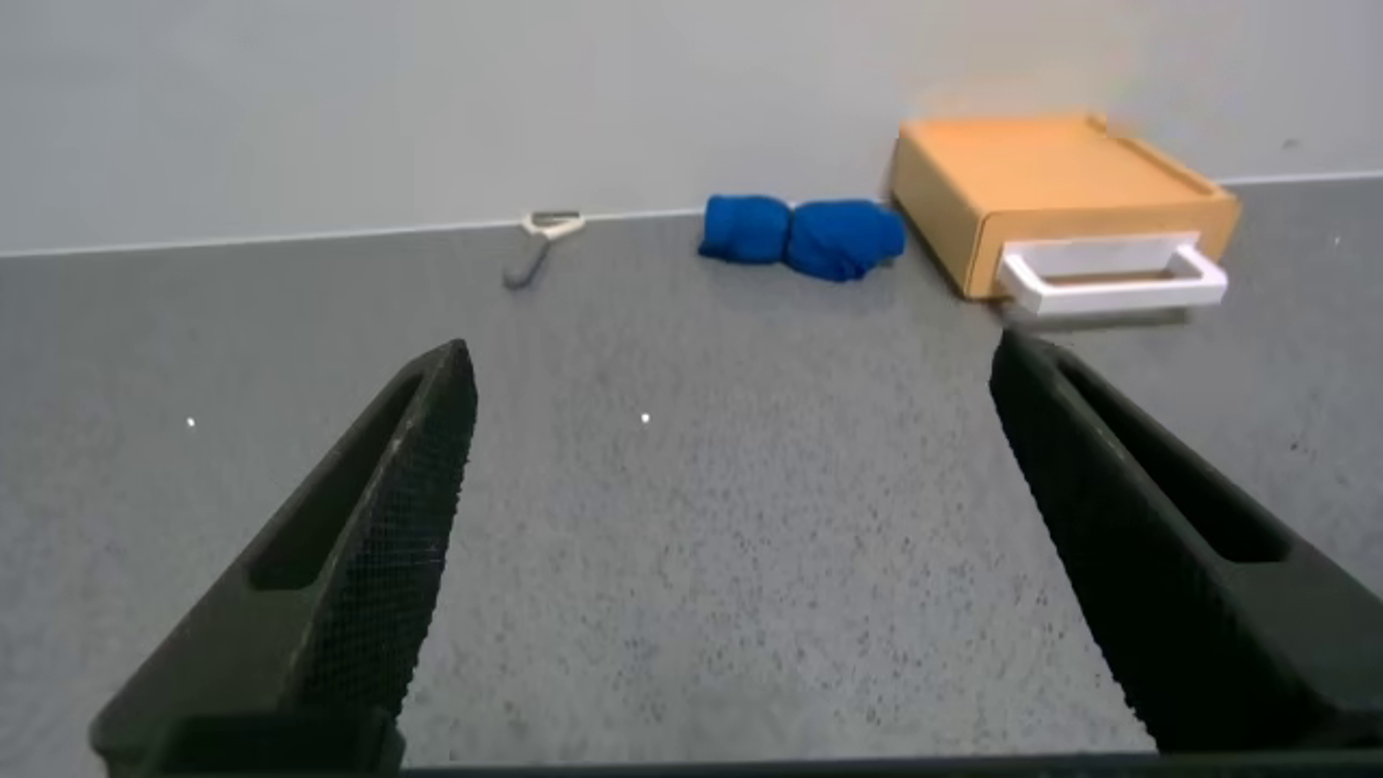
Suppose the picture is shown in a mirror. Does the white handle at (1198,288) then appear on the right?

No.

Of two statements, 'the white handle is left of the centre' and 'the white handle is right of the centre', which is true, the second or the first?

The second.

